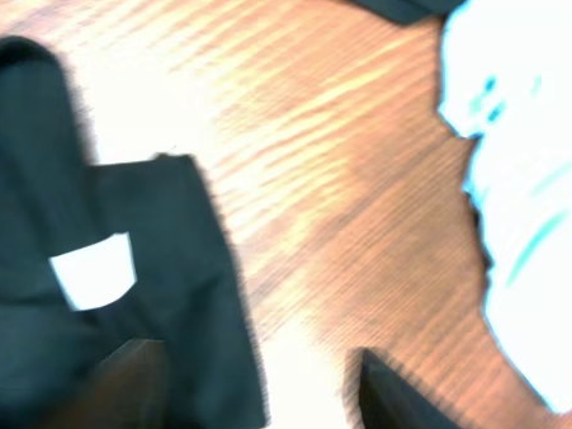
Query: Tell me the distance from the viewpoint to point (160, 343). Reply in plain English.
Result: From the viewpoint of this photo, point (160, 343) is 0.194 meters away.
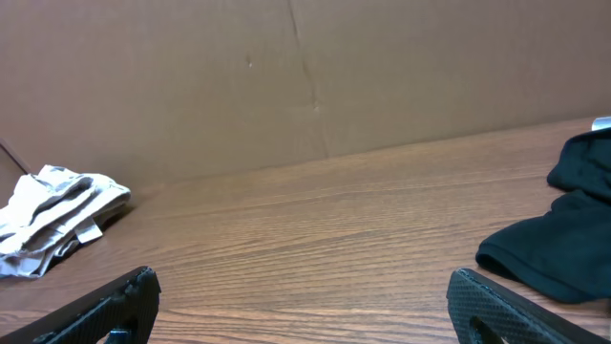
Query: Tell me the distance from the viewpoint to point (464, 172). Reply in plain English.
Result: From the viewpoint of this photo, point (464, 172) is 0.466 meters away.
